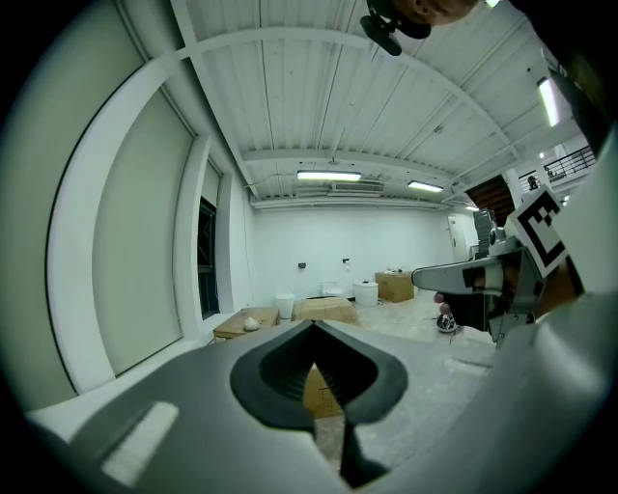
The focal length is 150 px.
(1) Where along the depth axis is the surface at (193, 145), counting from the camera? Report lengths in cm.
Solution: 115.0
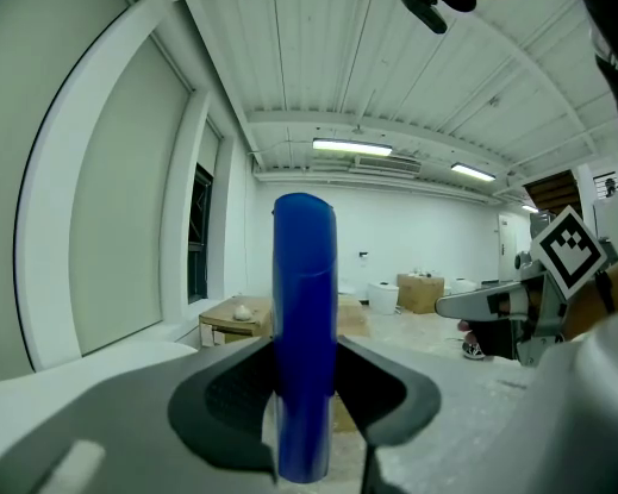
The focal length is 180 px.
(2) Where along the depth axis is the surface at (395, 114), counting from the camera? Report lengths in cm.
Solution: 192.2
